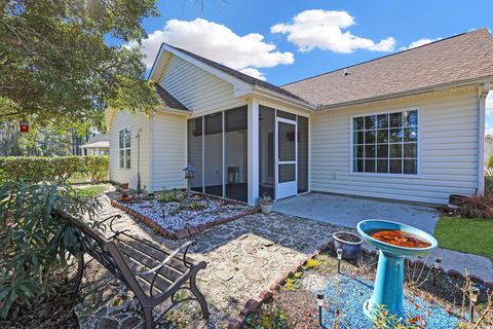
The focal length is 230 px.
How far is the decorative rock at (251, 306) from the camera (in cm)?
222.1
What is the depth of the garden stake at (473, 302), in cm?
181.5
